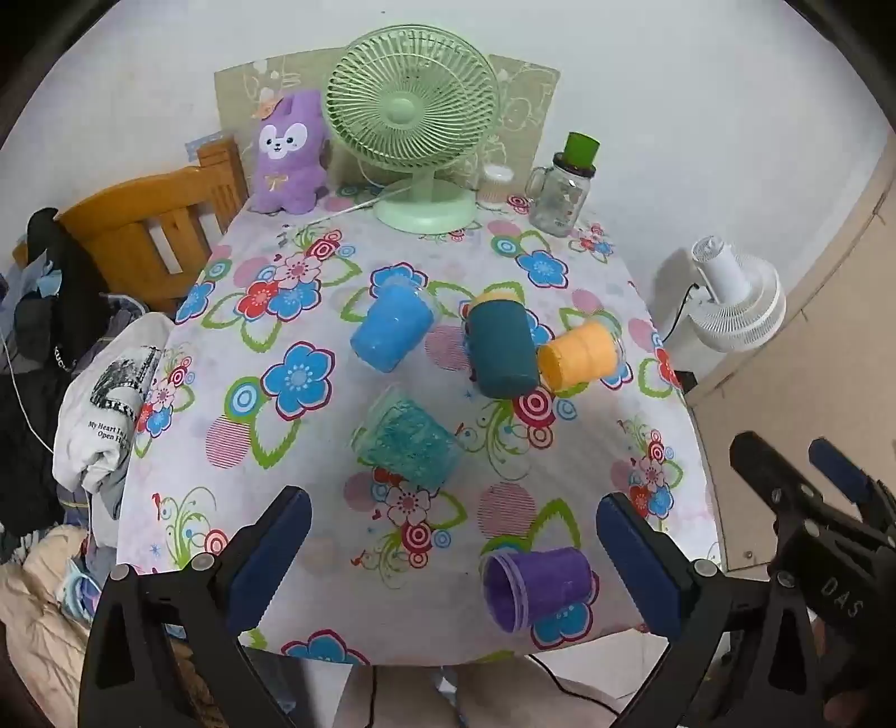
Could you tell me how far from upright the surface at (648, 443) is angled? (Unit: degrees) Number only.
90
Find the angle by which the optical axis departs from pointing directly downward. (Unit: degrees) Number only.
34
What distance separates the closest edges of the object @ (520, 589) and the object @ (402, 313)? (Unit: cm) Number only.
19.7
